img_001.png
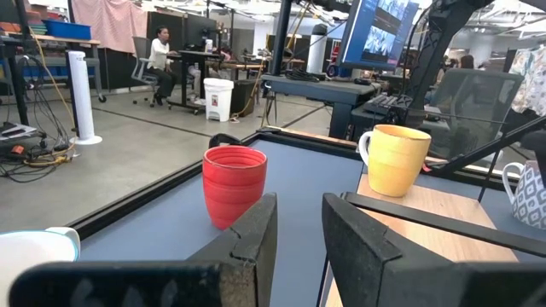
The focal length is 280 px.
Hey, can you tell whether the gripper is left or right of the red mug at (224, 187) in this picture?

right

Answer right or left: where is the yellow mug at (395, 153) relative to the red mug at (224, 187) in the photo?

right

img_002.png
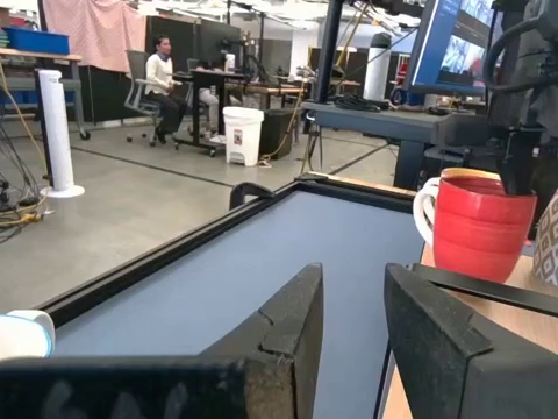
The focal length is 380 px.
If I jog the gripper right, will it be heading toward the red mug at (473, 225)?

yes

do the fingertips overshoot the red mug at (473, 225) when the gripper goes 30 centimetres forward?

yes

